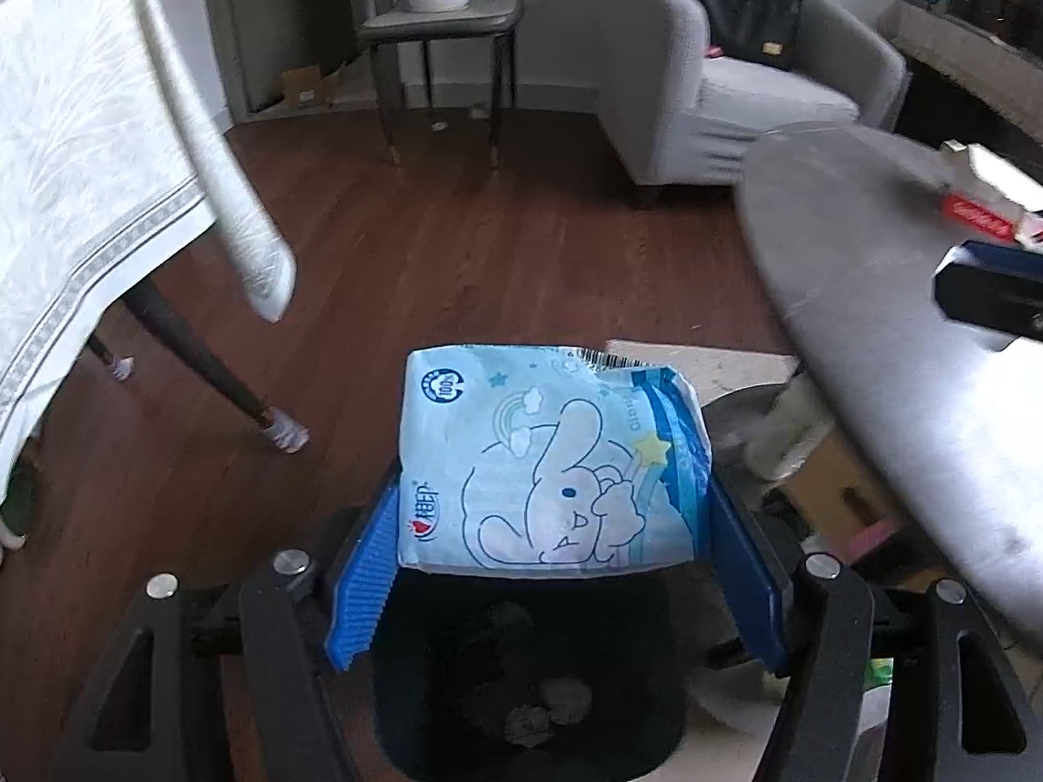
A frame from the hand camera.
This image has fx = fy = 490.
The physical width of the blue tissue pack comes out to 71 mm.
